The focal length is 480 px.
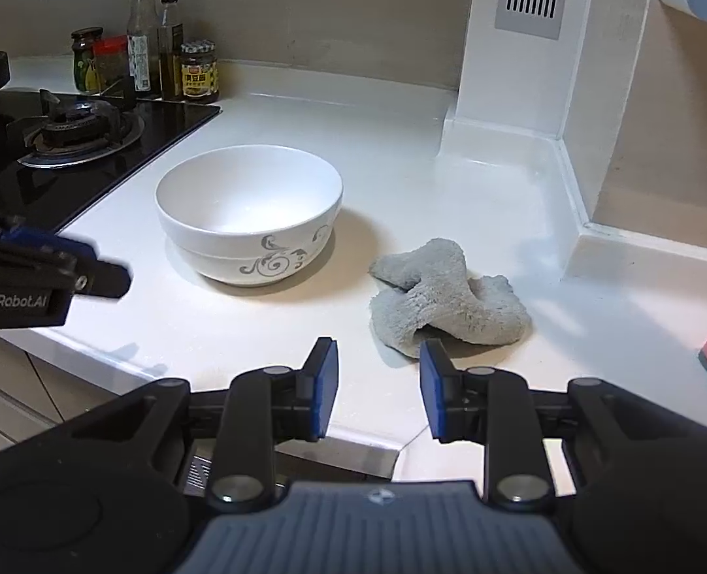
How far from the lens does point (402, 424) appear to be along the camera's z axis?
0.310 meters

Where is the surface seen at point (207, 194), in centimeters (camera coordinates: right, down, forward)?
(-14.6, -9.0, 45.9)

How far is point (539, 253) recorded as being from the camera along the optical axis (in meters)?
0.469

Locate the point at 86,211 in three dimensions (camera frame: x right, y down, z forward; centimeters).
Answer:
(-32.0, -8.2, 50.9)

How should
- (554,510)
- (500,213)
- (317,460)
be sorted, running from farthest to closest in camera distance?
(500,213), (317,460), (554,510)

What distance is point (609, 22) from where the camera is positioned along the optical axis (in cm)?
36.4

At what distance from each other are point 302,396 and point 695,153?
0.397 metres

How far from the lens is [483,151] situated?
2.051 feet

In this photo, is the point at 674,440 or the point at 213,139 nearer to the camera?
the point at 674,440

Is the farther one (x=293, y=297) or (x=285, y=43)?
(x=285, y=43)

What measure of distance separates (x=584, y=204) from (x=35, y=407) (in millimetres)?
634

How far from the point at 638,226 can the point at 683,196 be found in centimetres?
5.2

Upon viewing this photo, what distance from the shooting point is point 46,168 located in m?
0.574

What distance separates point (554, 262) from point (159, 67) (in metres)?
0.772

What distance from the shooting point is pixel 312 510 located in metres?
0.056

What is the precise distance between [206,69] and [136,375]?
0.632 meters

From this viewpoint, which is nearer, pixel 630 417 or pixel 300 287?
pixel 630 417

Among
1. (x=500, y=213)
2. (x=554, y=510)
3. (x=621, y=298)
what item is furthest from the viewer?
(x=500, y=213)

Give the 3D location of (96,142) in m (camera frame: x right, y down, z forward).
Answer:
(-0.384, -0.201, 0.617)

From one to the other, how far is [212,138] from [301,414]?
0.664 metres

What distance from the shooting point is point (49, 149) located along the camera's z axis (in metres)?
0.589

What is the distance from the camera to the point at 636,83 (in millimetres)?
307

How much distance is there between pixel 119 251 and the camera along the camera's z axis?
45.5cm
